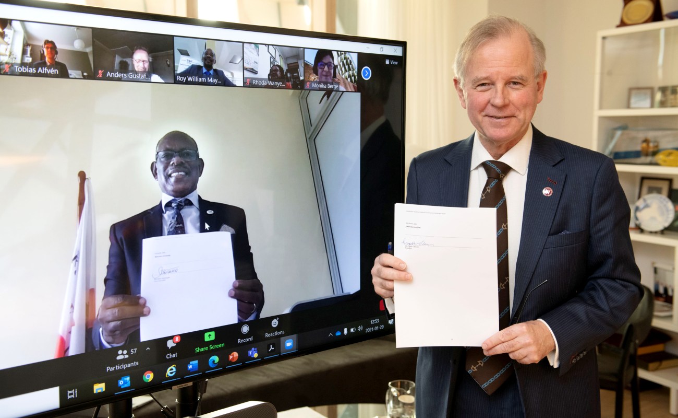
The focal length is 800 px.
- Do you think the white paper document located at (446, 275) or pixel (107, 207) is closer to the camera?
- pixel (107, 207)
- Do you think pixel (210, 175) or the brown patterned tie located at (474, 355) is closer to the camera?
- pixel (210, 175)
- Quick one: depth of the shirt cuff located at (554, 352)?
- 173 cm
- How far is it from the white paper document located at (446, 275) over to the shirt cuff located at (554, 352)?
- 30 cm
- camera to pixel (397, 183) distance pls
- 180 cm
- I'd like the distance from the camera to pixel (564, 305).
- 176 cm
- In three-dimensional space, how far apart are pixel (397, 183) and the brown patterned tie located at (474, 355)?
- 42 cm
